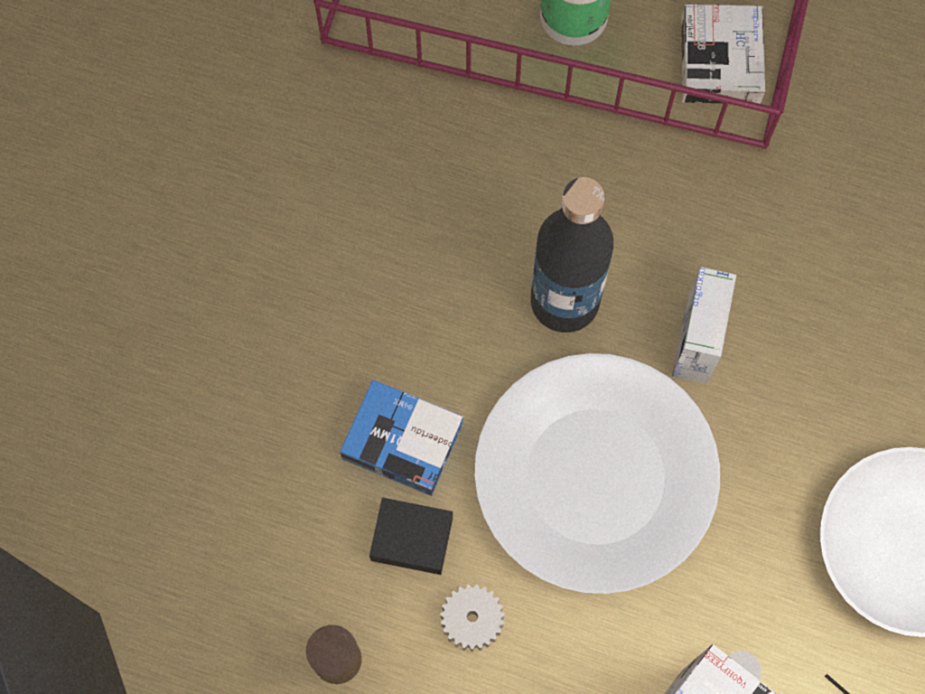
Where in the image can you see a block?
(411,536)

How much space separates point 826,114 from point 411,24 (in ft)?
1.244

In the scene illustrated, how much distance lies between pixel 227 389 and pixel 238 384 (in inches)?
0.40

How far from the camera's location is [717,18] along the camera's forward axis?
1.456 m

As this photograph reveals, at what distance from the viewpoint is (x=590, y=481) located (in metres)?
1.356

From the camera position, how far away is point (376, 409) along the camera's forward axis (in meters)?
1.350

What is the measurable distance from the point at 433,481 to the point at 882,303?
0.418 m

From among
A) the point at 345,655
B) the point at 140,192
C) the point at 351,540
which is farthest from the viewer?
the point at 140,192

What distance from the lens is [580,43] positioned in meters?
1.477

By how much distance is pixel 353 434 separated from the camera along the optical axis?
1344 mm

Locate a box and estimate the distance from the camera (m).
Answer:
(704, 325), 1.315 m

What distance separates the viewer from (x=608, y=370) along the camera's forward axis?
1369 millimetres

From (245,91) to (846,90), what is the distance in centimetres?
53.9

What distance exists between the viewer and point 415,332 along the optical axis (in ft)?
4.589

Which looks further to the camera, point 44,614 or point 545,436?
point 545,436

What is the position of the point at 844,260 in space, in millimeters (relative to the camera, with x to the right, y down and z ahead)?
(331, -75, 1417)

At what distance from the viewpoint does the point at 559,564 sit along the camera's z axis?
1.324 meters

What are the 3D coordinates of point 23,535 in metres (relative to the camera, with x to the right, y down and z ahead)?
(-0.361, 0.155, 1.347)
